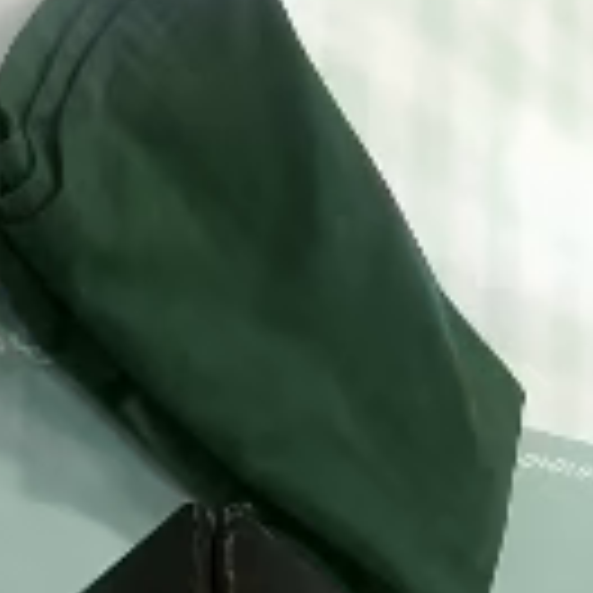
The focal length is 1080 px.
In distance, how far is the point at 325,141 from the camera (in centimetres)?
44.4

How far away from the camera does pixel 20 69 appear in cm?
36.5

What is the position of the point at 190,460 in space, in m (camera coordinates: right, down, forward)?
(-0.041, 0.064, 0.415)

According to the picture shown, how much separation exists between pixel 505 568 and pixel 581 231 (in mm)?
241

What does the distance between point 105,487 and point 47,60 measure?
15.2cm

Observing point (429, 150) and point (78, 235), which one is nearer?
point (78, 235)

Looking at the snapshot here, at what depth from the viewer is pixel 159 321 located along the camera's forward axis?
1.269ft

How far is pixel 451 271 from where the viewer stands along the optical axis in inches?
23.17

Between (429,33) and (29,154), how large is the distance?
1.018 ft

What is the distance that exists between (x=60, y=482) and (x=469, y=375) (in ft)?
0.867

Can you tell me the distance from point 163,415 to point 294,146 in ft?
0.393

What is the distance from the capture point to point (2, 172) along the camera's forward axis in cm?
34.6

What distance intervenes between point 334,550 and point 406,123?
23.2cm

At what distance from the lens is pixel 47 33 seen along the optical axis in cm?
37.9

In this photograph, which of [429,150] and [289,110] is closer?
[289,110]

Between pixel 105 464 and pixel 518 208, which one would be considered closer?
pixel 105 464

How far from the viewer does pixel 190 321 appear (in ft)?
1.310

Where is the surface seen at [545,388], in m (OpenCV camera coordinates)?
(0.149, 0.056, 0.655)

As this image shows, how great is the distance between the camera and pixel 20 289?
0.363 metres

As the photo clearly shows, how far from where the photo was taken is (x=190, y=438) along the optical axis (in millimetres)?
412

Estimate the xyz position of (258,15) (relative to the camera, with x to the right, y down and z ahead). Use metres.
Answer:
(-0.015, -0.110, 0.434)
